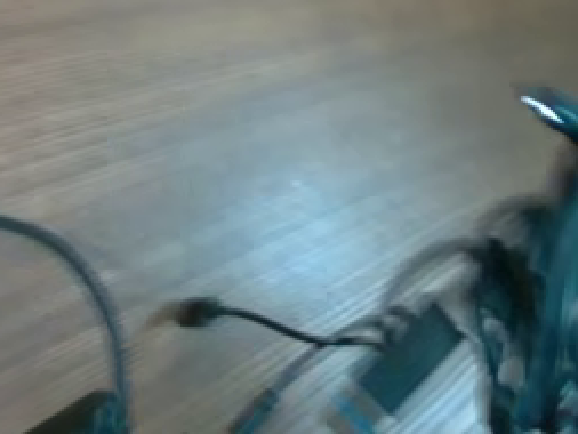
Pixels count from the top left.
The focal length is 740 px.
Operator: Where along the depth axis is the spot at (320, 69), counting from the camera? Say it as you would aloud.
Robot: forty-four centimetres
Operator: Where along the depth axis is the spot at (544, 245), counting from the camera? Say it as you would aloud.
Robot: seventeen centimetres
Operator: Where along the depth axis is the spot at (78, 234), counting from the camera? Say it as you would aloud.
Robot: thirty-four centimetres
Operator: Where along the depth axis is the spot at (39, 291), counting from the camera? Say it as you would aloud.
Robot: thirty-two centimetres
